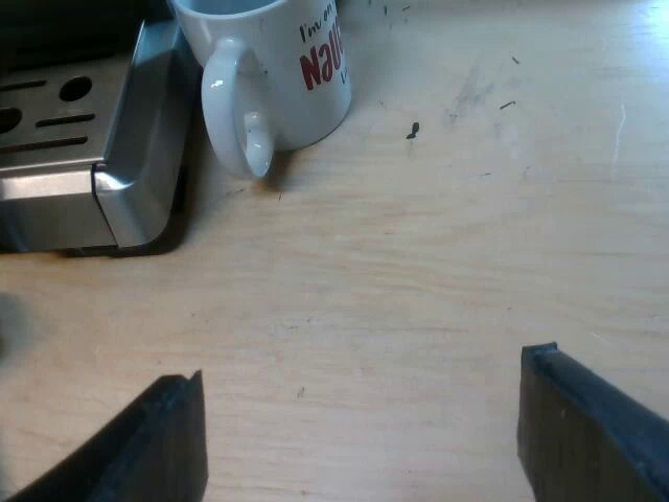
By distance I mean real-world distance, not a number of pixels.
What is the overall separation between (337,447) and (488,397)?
69 mm

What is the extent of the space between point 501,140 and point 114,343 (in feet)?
0.765

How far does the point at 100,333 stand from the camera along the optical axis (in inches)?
13.07

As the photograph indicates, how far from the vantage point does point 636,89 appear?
1.177ft

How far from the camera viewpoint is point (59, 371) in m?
0.324

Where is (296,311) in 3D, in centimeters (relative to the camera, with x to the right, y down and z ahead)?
(-2.4, 2.4, 31.9)

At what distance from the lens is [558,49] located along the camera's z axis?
385 mm

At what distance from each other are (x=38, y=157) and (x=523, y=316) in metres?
0.251

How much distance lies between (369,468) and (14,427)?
175 mm

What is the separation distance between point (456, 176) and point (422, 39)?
115mm

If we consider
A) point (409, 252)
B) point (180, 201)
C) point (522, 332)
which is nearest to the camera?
point (522, 332)

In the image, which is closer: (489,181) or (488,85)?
(489,181)

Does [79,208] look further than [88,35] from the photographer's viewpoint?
No

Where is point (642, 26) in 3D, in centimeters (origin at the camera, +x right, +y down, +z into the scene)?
(17.8, -14.1, 38.3)

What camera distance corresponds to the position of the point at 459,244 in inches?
12.76

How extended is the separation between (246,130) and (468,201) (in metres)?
0.122

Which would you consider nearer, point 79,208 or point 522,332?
point 522,332

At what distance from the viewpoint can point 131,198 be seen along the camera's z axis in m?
0.316

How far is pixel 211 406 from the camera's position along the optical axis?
299mm

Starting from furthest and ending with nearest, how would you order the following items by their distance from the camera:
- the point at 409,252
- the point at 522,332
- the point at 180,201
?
the point at 180,201
the point at 409,252
the point at 522,332

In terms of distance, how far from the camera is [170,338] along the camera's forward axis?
0.323 metres

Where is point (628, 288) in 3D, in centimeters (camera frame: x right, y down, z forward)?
(13.1, 1.2, 29.6)

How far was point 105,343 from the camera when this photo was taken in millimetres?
328
